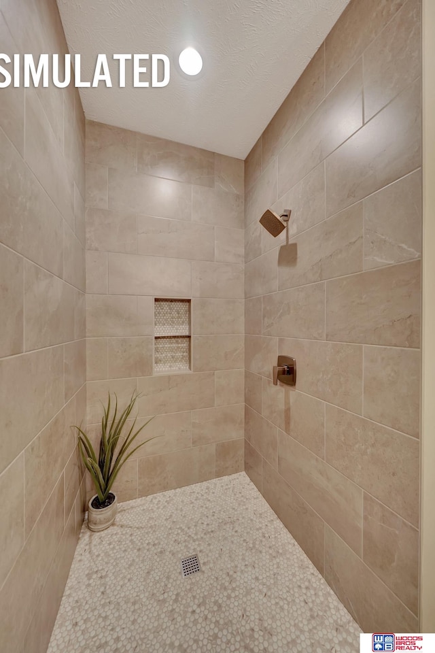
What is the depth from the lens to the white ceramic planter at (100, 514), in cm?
129.6
